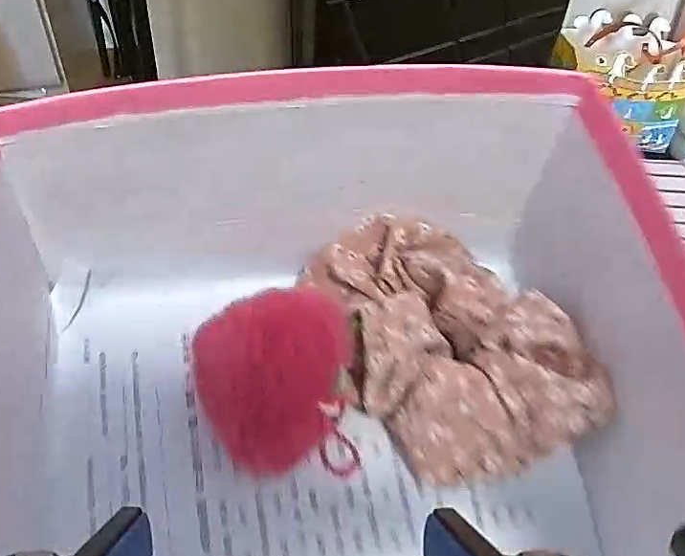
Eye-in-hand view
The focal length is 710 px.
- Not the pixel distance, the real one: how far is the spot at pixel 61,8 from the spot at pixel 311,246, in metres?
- 1.052 metres
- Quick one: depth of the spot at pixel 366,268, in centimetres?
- 27.1 centimetres
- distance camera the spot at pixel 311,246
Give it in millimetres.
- 283 millimetres
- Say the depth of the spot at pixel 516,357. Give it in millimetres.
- 239 millimetres
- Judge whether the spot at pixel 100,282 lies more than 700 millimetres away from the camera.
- no
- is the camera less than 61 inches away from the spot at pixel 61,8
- yes
